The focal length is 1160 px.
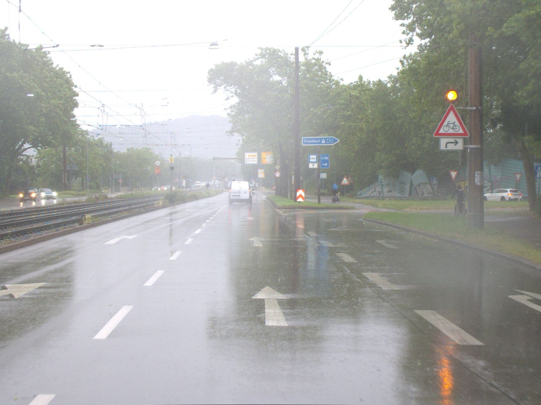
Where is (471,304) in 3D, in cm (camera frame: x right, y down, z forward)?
(633, 321, 3657)

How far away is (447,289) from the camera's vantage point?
36704 mm

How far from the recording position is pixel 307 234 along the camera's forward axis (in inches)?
2921

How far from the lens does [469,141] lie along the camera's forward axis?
36458mm

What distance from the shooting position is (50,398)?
8290 millimetres

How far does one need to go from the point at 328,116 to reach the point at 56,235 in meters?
48.9

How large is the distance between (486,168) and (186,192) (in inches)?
1758

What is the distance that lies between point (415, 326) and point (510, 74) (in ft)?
42.0

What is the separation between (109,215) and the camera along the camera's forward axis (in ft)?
137

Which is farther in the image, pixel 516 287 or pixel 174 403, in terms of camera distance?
pixel 516 287

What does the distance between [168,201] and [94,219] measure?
29750mm

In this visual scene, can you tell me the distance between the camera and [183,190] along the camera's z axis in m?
79.0

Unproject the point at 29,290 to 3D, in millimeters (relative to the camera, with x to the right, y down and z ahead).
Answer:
(-3450, 1253, 16538)

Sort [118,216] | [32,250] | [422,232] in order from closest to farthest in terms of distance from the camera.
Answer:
1. [32,250]
2. [422,232]
3. [118,216]

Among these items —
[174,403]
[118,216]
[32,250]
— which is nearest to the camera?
[174,403]

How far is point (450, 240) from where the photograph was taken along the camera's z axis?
3295 centimetres

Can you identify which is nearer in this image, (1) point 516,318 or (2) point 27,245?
(2) point 27,245

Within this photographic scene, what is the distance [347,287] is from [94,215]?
132 feet

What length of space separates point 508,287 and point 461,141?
4.73 m

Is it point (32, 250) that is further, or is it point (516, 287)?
point (516, 287)

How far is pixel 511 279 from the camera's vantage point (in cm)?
3627

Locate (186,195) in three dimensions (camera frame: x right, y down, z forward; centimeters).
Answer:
(-573, -45, 7926)

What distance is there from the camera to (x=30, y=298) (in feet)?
51.6
